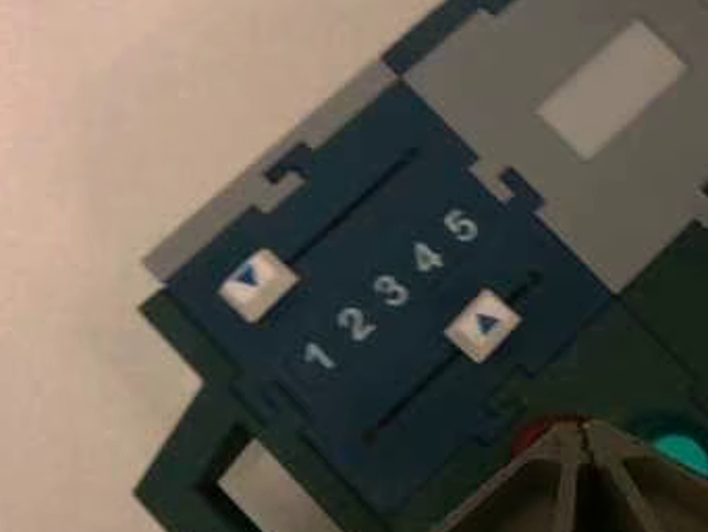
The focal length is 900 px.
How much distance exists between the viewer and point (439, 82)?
0.30 metres

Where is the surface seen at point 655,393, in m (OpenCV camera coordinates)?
(0.094, 0.040, 0.270)

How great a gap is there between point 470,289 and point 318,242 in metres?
0.05

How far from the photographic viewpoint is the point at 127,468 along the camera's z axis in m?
0.37

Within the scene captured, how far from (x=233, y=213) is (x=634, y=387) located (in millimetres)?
138

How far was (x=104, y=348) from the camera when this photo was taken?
380mm

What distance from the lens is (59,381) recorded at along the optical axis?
0.38 meters

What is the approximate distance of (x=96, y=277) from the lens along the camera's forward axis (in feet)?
1.26

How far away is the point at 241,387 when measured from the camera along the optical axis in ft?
0.93

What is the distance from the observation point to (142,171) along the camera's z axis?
39.2 cm

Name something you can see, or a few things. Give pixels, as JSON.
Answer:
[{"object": "round buttons", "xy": [682, 454]}]

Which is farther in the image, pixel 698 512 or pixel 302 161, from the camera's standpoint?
pixel 302 161

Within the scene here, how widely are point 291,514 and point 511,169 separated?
156mm

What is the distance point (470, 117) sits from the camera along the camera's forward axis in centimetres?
29.6

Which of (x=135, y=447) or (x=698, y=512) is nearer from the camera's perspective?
(x=698, y=512)

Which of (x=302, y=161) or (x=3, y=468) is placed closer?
(x=302, y=161)

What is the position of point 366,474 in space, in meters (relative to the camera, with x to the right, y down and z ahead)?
(0.005, 0.063, 0.274)

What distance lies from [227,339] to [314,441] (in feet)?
0.14
